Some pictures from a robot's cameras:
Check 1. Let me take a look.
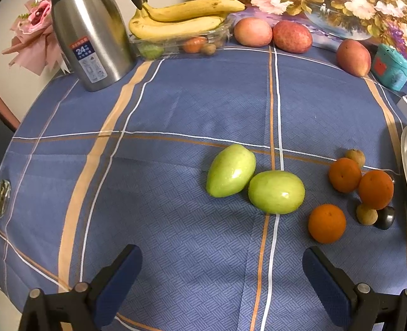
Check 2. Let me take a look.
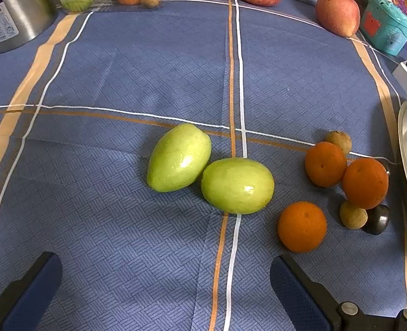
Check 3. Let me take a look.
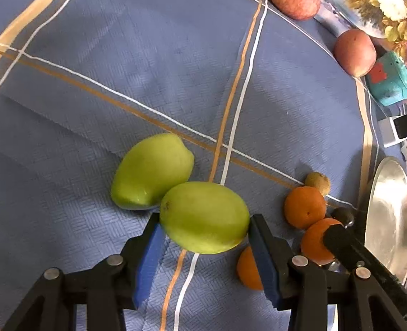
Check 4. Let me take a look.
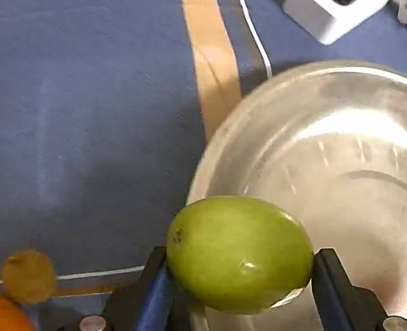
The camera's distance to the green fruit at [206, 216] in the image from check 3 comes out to ten centimetres.
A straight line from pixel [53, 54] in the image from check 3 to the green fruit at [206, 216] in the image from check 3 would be seventeen centimetres long.
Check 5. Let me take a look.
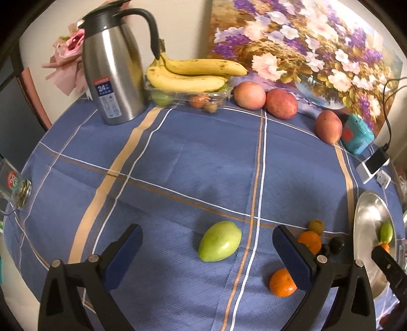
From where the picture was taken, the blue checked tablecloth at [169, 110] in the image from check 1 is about twenty-five centimetres away.
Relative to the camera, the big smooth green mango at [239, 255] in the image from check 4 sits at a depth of ten centimetres.
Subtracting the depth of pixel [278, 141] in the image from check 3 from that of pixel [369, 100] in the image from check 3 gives ten centimetres.
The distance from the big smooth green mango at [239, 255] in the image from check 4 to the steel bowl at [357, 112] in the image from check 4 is sixteen centimetres.
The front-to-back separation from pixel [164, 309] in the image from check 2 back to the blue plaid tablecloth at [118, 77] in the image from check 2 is eight centimetres.
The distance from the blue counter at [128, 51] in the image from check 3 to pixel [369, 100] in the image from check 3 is thirty-eight centimetres.
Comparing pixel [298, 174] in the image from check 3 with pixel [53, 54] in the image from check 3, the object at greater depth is pixel [298, 174] in the image from check 3.
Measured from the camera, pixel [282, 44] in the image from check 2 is twenty-eight centimetres away.
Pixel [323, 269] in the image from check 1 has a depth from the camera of seven centimetres.
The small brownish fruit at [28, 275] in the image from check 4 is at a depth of fourteen centimetres.
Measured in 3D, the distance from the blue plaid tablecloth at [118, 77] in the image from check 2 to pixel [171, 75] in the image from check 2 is five centimetres.
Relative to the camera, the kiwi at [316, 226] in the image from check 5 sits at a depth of seventeen centimetres.
